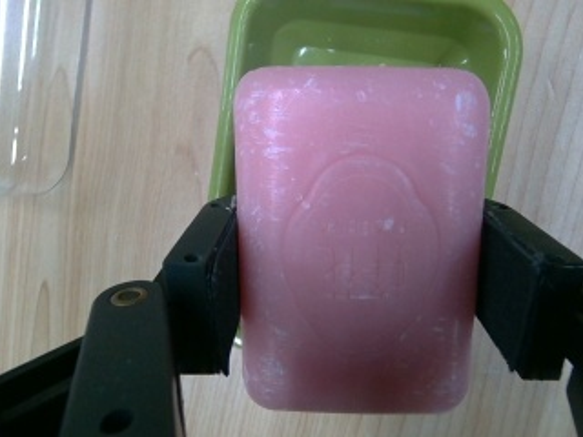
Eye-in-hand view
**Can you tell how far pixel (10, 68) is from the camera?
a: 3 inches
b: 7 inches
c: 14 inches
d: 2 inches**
b

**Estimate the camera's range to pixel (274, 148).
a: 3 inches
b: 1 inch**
a

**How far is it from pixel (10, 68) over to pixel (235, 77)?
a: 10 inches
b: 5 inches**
b

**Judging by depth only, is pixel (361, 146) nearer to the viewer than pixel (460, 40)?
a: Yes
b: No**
a

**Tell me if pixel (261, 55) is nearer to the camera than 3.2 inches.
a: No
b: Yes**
a

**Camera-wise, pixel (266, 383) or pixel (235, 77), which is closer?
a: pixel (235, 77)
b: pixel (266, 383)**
b

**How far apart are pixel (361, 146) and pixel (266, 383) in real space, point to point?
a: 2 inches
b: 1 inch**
a

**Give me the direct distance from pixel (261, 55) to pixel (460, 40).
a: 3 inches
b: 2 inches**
a

